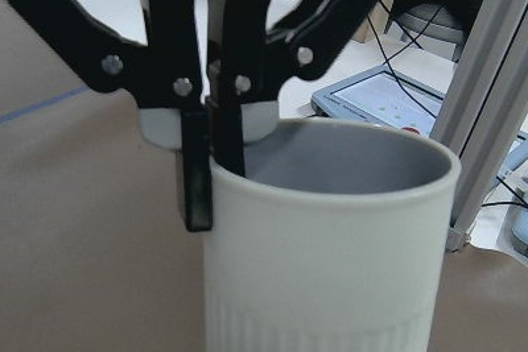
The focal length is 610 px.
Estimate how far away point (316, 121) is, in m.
0.20
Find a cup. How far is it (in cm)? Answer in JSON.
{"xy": [325, 243], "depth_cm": 15.8}
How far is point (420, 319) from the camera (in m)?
0.18
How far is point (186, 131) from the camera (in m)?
0.17
